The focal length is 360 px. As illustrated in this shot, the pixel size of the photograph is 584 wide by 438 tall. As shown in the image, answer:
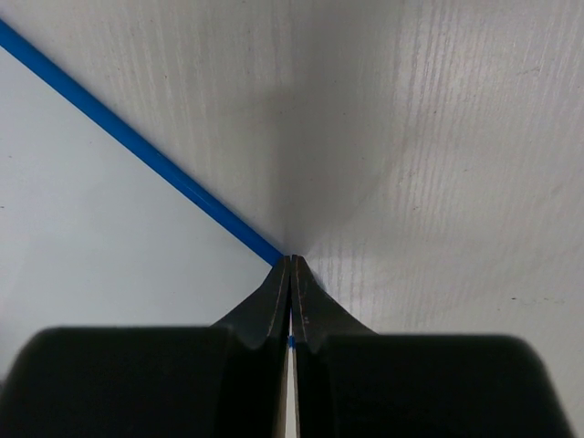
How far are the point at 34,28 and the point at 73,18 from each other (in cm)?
1.6

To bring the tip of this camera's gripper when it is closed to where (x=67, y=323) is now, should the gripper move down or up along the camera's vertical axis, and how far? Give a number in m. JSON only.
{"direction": "down", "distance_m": 0.039}

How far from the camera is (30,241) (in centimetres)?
17.1

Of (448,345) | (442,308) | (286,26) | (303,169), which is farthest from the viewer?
(442,308)

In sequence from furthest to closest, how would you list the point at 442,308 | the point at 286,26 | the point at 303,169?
the point at 442,308
the point at 303,169
the point at 286,26

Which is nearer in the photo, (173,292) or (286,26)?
(286,26)

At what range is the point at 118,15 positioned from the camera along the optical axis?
11.5cm

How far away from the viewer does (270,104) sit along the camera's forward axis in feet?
0.404

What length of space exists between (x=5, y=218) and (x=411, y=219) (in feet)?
0.603

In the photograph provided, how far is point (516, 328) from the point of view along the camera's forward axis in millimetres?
160

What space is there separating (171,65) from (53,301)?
0.148 meters

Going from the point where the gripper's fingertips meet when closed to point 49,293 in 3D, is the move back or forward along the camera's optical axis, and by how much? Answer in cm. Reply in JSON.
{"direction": "forward", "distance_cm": 3.9}

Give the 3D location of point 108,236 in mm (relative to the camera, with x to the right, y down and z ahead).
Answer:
(-85, 6, 162)

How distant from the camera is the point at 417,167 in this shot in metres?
0.128

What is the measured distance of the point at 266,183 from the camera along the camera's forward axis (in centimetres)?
13.9

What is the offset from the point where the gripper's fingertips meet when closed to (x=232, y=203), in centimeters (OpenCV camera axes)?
(-2.3, -2.6, -0.4)

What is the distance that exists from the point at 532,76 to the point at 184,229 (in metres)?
0.138

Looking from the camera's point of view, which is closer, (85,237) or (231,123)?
(231,123)

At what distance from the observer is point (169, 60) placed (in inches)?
4.73

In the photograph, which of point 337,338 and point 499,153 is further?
point 499,153

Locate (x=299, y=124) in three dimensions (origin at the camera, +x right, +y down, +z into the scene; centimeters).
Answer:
(0.2, -3.5, 12.6)

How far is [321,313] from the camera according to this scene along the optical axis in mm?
87

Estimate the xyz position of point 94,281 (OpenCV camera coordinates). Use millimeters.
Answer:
(-100, 29, 178)

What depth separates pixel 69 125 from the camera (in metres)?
0.136

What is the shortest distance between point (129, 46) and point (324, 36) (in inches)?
2.60

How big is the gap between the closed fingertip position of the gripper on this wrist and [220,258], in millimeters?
33

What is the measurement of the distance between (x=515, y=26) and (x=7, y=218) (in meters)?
0.215
